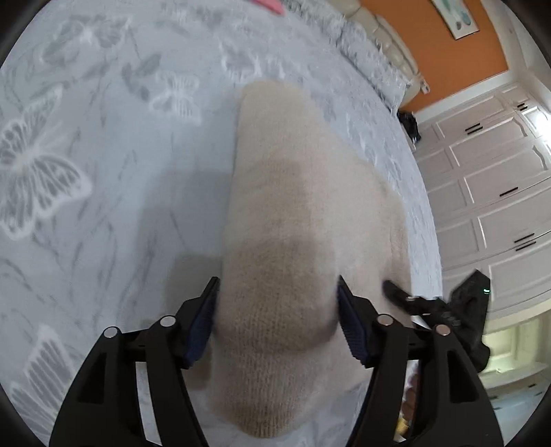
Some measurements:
**Question:** Depth-wise, how much farther is the spot at (422, 102) than the spot at (432, 282)? Report lengths in centimetres. Answer in JSON.
**Answer:** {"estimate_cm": 102.7}

**Question:** From this vantage point, how far off is the spot at (110, 171)? Report lengths in centimetres. Answer in JSON.
**Answer:** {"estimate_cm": 11.0}

**Question:** I'm wondering how far the spot at (124, 314) is from the spot at (326, 285). Report lengths in centimetres. Answer in JSON.
**Answer:** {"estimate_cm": 11.3}

